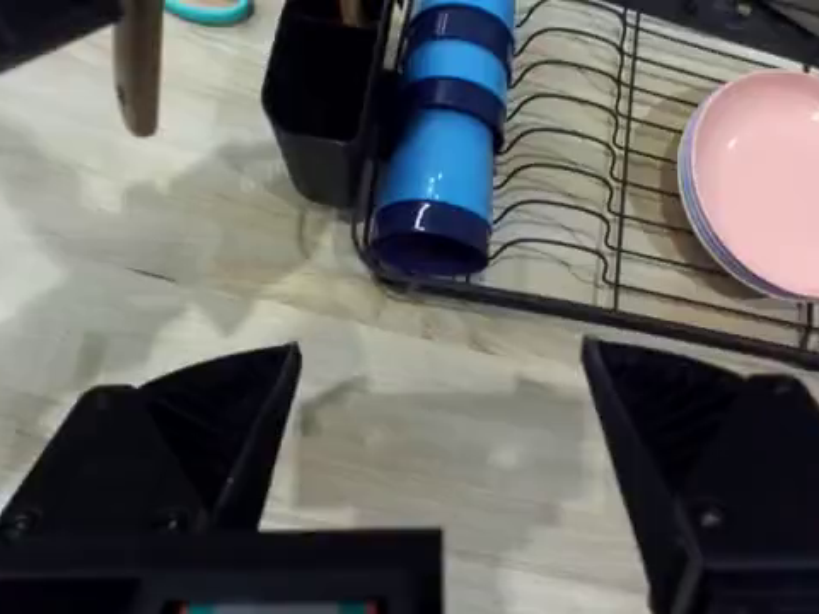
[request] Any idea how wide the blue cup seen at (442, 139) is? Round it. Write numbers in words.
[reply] Seven centimetres.
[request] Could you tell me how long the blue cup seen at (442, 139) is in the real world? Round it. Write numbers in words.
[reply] Ten centimetres.
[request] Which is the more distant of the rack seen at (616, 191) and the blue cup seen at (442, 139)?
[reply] The rack.
